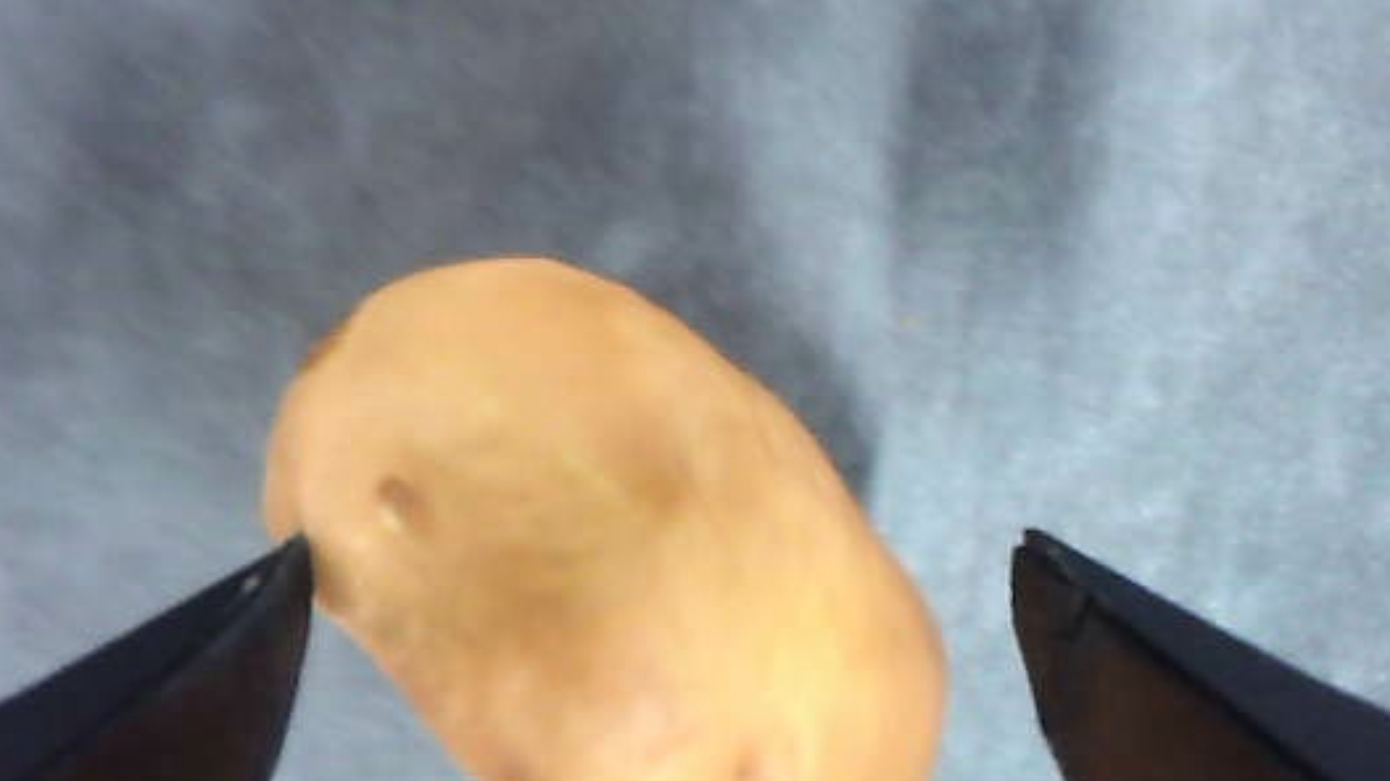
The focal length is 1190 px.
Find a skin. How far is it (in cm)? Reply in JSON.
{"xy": [607, 597], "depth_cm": 12.5}
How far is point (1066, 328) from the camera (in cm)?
19.9
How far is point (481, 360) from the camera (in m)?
0.13
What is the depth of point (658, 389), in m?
0.13
